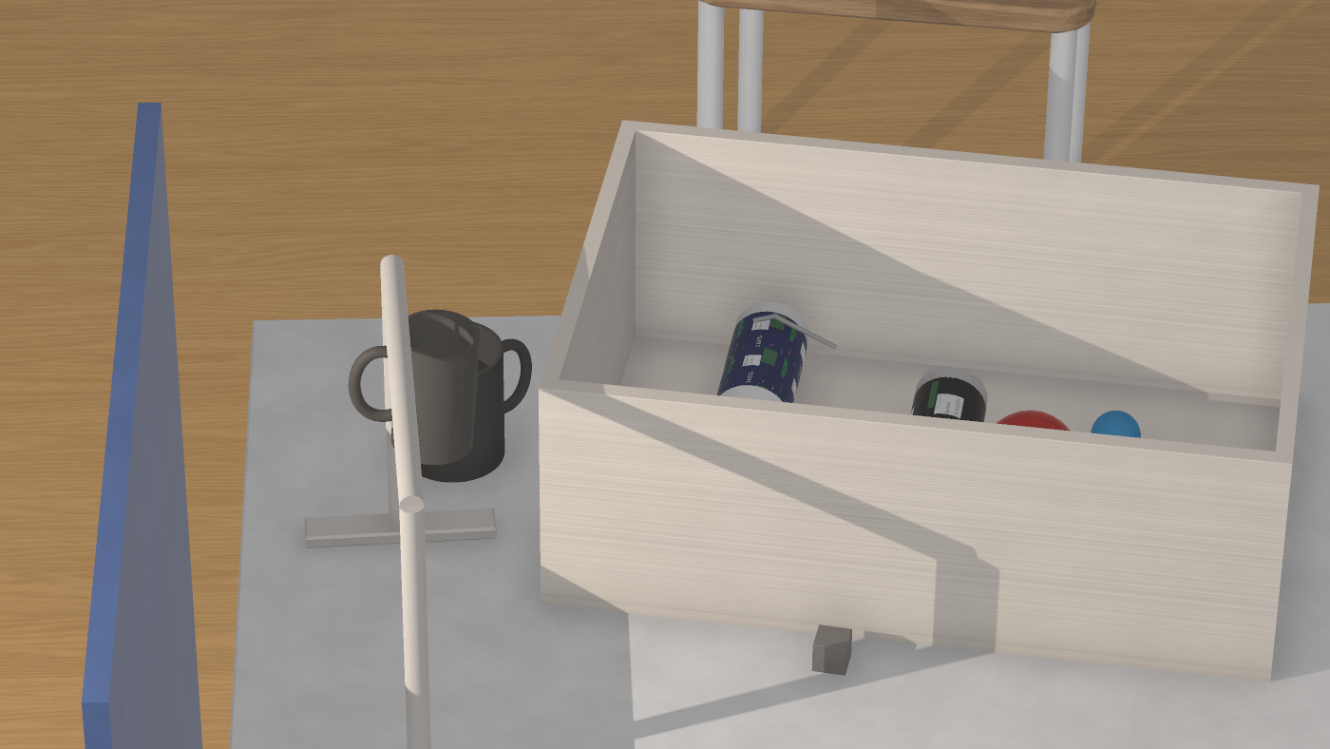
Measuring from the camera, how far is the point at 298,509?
4133 millimetres

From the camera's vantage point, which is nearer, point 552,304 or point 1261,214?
point 1261,214

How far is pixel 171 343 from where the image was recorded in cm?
431.6

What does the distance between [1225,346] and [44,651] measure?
1.406 meters

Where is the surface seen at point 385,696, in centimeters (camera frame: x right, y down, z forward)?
(-22.5, 25.9, 393.4)

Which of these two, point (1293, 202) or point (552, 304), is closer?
point (1293, 202)

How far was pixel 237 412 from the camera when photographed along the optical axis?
536.4cm

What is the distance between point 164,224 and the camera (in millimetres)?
4256

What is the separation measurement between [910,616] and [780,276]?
0.423m

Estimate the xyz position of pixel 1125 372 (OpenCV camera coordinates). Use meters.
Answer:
(0.403, -0.002, 4.275)

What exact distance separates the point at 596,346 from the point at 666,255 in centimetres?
20.5

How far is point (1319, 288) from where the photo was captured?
557.1cm

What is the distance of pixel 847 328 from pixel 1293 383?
515 millimetres

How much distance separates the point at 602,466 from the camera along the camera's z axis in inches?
155.06

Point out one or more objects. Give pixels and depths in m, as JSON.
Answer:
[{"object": "block", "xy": [831, 649], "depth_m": 3.946}]

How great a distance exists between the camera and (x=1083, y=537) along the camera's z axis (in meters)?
3.902

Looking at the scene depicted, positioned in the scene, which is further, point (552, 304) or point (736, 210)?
point (552, 304)

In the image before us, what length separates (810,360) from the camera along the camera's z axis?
14.136ft
